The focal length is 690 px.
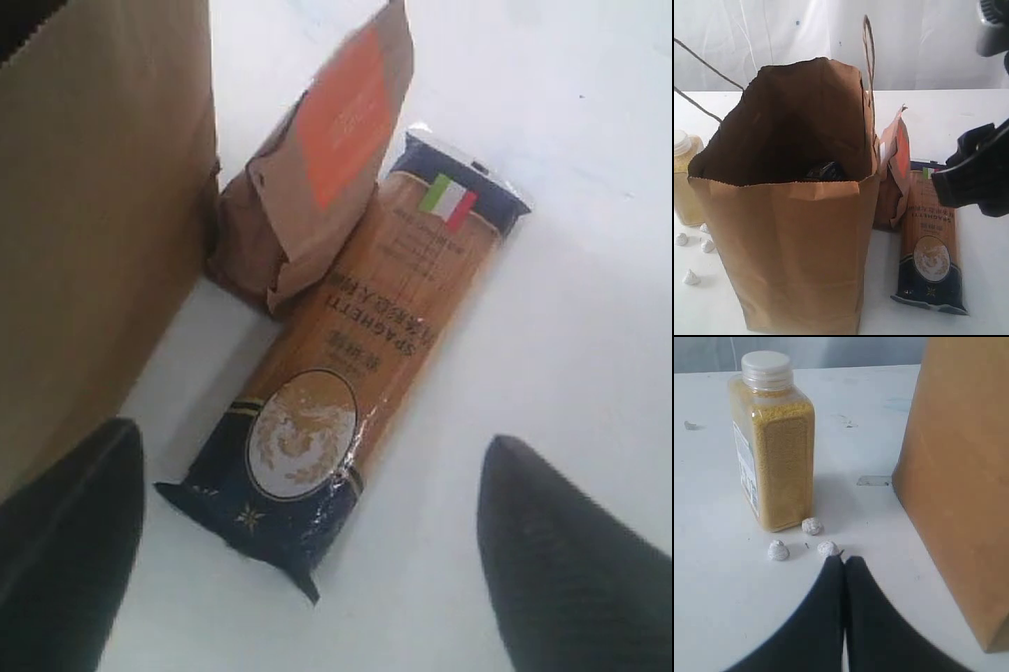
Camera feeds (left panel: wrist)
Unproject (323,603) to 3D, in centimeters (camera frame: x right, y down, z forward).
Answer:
(-0.7, 14.6, 38.7)

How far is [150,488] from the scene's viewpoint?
10.6 centimetres

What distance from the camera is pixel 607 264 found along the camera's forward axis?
0.482 m

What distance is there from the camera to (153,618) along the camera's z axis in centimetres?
37.2

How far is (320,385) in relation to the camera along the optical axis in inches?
15.63

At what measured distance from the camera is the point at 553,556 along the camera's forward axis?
9.6cm

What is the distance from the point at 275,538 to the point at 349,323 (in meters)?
0.128

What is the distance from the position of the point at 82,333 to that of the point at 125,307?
38 mm

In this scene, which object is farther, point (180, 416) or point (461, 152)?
point (461, 152)

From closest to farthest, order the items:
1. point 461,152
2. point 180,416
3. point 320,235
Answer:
point 320,235 → point 180,416 → point 461,152

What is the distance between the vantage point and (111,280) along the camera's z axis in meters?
0.297

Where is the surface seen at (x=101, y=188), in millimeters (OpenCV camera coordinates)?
(-84, -53, 244)

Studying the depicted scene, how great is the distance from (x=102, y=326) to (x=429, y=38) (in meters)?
0.376

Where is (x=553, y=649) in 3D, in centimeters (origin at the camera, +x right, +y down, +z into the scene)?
(3.0, 4.3, 9.8)

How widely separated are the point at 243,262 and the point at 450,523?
0.192m

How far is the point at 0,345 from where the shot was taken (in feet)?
0.764

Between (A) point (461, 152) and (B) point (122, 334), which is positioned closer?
(B) point (122, 334)

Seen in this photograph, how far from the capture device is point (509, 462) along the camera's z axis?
11.3 centimetres

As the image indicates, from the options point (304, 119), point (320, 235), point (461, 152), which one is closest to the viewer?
point (304, 119)

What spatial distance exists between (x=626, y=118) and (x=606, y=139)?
0.028m

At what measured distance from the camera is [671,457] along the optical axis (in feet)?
1.426

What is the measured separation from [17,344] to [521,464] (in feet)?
0.648

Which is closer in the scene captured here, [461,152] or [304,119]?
[304,119]
